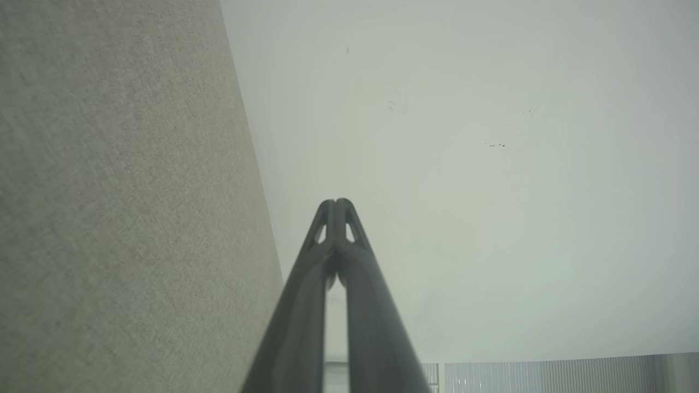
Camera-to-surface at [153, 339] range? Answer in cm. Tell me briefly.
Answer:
18.4 cm, roughly.
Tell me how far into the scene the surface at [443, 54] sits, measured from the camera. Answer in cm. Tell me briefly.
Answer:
Approximately 52.4 cm.
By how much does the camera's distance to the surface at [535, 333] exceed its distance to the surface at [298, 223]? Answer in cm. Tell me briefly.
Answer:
Depth difference is 17.8 cm.
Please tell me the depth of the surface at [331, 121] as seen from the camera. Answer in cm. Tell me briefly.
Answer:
59.5 cm.
